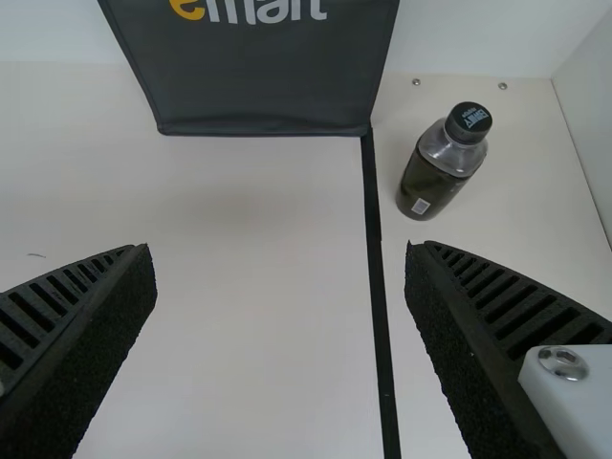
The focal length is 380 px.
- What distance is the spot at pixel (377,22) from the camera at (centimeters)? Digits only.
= 38
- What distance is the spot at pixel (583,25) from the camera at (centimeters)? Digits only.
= 52
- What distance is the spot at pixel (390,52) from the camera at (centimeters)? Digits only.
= 56
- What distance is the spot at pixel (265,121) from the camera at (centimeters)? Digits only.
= 51
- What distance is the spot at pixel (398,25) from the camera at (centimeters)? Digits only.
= 52
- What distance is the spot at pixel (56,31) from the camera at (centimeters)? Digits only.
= 53
